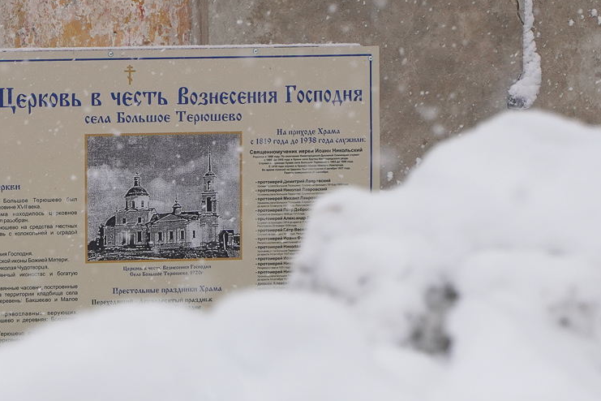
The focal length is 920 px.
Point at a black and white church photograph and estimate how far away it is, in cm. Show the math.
Location: (163, 197)
Edges: (87, 200), (241, 191)
Span in pixels = √((241 − 87)² + (200 − 191)²) = 154 px
Actual span ≈ 37.4 cm
Depth = focal length × actual span ÷ span in pixels = 920 × 37.4 ÷ 154 = 223.4 cm
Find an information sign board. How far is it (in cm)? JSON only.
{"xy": [104, 176], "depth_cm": 222.2}
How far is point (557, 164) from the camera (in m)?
1.139
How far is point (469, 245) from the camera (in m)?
1.083
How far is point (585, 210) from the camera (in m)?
1.094
